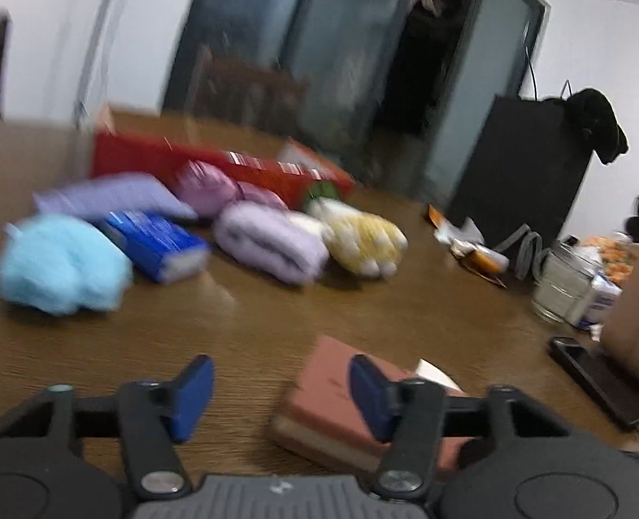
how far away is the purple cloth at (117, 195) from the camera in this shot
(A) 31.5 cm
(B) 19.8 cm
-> A
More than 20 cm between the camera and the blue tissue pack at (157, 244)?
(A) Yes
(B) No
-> A
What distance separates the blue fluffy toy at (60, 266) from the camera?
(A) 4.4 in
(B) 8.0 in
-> B
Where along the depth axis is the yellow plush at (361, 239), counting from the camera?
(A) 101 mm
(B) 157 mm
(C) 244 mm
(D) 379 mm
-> D
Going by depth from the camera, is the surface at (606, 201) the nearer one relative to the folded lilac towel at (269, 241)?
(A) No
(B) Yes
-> A
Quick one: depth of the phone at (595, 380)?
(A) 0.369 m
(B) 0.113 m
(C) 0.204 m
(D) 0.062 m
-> A
